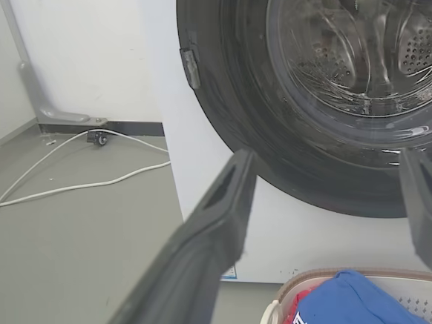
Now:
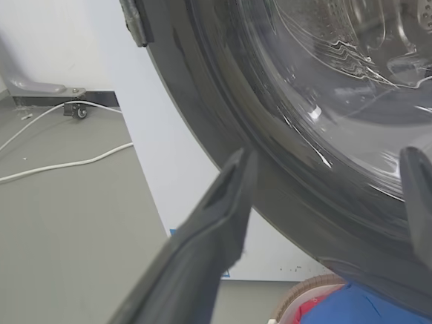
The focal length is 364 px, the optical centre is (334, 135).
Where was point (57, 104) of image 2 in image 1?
[81, 132]
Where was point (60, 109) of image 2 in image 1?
[84, 136]
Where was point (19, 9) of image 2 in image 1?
[55, 48]
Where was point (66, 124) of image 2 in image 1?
[88, 149]
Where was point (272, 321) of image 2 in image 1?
[275, 301]
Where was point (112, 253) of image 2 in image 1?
[133, 260]
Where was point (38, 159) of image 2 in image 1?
[63, 180]
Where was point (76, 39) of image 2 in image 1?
[104, 75]
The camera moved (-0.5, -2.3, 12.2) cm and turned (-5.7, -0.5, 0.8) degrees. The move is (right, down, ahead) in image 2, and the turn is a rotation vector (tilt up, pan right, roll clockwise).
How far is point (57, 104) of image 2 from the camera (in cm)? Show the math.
Same point in image 1: (81, 132)
Lens distortion: too large to triangulate
Depth by eye ~ 104.5 cm
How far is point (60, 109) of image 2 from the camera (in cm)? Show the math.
Same point in image 1: (84, 136)
Lens distortion: too large to triangulate
Depth by eye ~ 105.6 cm
